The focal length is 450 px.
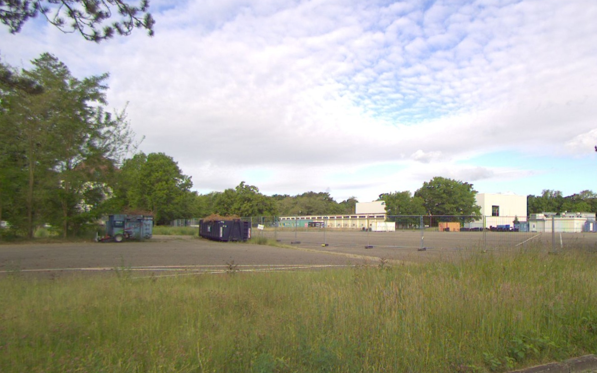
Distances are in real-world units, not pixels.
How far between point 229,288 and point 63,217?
2423 cm

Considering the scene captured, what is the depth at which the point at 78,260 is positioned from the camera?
537 inches

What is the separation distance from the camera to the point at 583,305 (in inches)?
234

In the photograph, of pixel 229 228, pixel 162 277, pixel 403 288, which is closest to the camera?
pixel 403 288

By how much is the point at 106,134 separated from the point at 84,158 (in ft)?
13.8

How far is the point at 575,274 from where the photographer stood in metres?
6.83

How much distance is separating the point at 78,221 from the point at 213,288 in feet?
82.4

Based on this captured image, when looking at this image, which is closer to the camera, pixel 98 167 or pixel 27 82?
pixel 27 82

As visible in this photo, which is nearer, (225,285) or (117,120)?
(225,285)

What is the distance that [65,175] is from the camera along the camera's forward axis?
24.9m

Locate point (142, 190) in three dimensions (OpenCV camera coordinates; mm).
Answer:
(-25838, 832, 78112)

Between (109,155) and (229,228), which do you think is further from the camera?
(229,228)

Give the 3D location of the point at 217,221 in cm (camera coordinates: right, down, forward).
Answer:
(-601, 259, 3437)

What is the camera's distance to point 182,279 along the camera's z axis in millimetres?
8499

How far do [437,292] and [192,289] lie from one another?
12.7 ft

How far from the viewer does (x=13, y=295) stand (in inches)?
274

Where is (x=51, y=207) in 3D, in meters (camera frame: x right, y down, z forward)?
(-16.07, 1.41, 31.17)

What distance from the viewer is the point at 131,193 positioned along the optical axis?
76.6m

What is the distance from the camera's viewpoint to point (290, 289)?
760 centimetres

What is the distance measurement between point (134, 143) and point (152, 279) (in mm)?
22548

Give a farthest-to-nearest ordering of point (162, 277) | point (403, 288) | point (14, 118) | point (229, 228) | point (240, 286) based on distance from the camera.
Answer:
point (229, 228)
point (14, 118)
point (162, 277)
point (240, 286)
point (403, 288)

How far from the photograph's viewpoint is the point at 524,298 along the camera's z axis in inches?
217

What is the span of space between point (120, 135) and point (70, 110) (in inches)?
113
